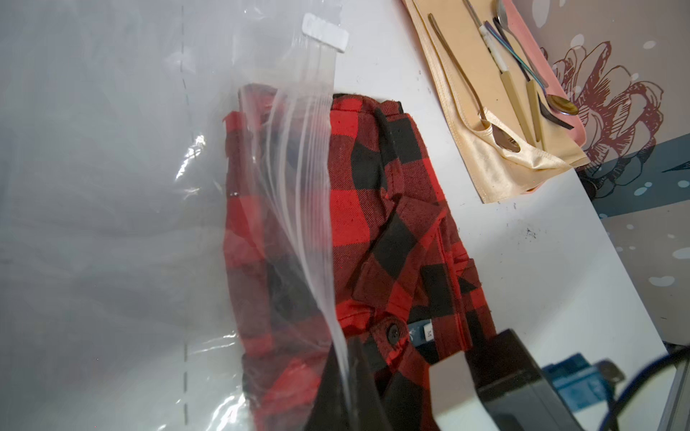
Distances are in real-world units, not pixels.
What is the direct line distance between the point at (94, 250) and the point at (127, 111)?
approx. 8.9 cm
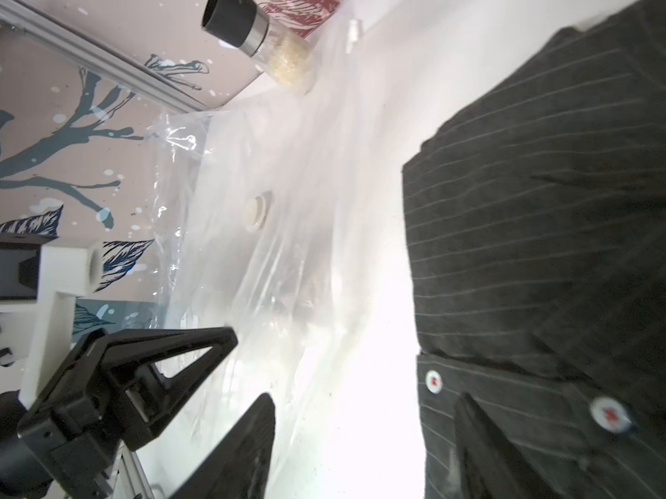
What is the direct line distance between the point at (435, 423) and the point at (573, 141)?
approx. 16.0 cm
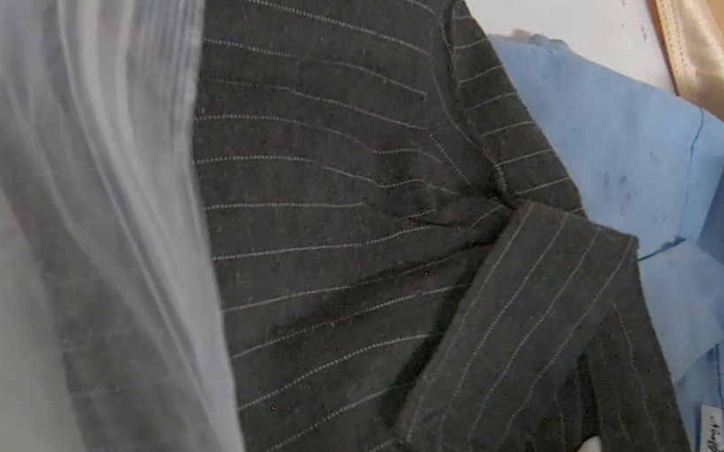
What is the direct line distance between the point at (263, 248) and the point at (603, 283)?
approx. 11.3 cm
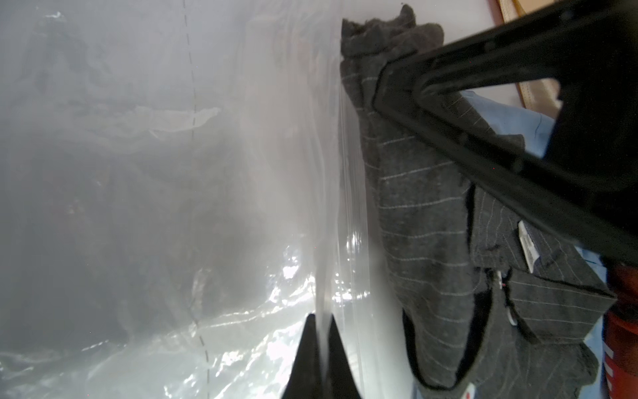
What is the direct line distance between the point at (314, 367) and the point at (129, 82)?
approx. 17.2 cm
